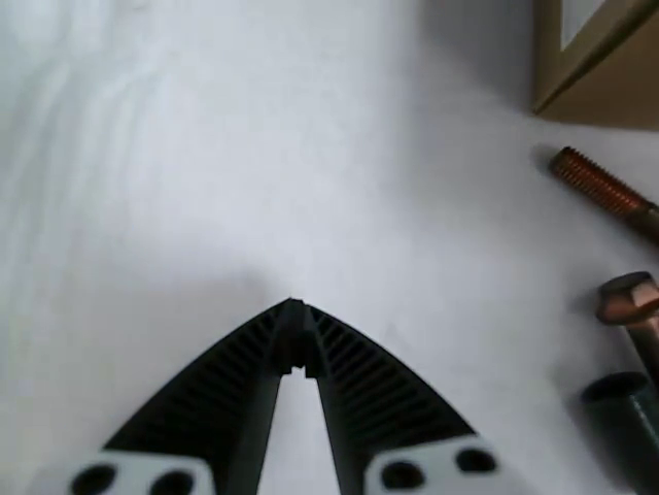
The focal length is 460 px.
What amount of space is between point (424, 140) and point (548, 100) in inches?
1.57

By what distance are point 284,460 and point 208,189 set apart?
9.0cm

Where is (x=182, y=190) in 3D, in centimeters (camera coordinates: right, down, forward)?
(-5.0, -1.9, 15.7)

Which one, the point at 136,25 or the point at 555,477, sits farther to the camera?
the point at 136,25

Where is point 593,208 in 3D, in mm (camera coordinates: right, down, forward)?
(87, -13, 154)

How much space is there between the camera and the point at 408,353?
5.78 inches

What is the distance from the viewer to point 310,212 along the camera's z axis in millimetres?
155

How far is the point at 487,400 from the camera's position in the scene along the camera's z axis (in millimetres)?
144

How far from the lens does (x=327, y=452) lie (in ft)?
0.465

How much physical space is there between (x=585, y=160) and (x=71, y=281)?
0.170 m

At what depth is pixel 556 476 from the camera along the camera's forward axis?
14.0 cm

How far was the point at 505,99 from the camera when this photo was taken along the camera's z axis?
0.161 meters

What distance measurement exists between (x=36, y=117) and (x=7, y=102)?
0.013 meters

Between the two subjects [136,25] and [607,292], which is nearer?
[607,292]

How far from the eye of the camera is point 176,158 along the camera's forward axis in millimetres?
159

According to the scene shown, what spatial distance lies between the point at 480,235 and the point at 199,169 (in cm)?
9.7

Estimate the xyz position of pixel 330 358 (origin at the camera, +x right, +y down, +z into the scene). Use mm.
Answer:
(0, 26, 110)

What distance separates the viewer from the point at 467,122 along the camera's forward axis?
160mm

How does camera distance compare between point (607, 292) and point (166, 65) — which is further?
point (166, 65)

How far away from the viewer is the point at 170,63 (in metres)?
0.166

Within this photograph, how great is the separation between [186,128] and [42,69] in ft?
0.190
